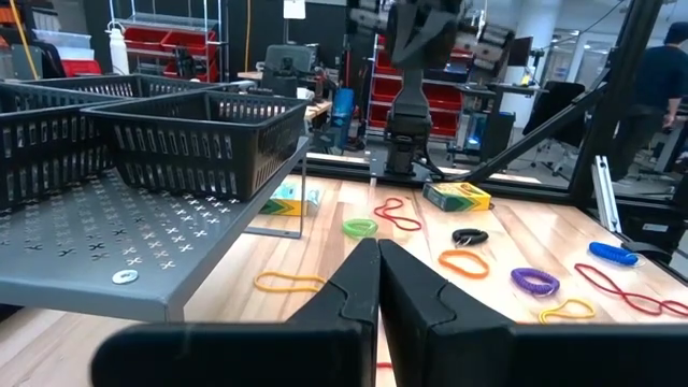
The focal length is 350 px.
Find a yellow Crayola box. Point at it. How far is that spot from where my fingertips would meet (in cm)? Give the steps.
Where the fingertips would meet: at (379, 257), depth ≈ 11.0 cm
Yellow Crayola box: at (455, 197), depth ≈ 60.7 cm
Forward = object depth − fingertip depth = 60.7 − 11.0 = 49.7 cm
Right of the fingertips ≈ 17.9 cm
Down from the fingertips ≈ -1.8 cm
Total distance = √(forward² + right² + down²) = √(49.7² + 17.9² + (-1.8)²) = 52.9 cm
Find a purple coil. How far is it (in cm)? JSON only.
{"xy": [541, 289], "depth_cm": 40.0}
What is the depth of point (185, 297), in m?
0.150
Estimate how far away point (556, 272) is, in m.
0.449
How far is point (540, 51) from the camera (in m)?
3.563
